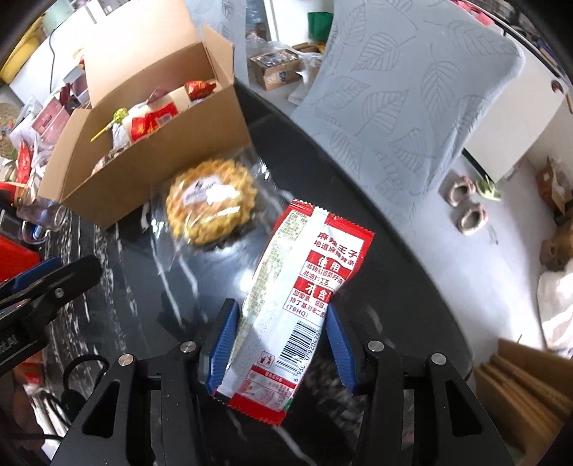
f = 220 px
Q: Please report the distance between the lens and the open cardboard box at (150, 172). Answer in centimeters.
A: 19.2
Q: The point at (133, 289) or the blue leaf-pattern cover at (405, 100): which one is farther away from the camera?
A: blue leaf-pattern cover at (405, 100)
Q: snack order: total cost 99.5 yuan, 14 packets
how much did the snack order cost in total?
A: 99.5 yuan
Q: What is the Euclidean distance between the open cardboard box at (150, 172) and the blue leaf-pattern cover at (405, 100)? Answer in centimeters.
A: 45.9
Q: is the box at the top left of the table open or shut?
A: open
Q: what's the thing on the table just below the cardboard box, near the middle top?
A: it's a round, golden-brown waffle-like snack in a clear wrapper.
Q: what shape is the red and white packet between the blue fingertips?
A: it's a long, flat rectangle.
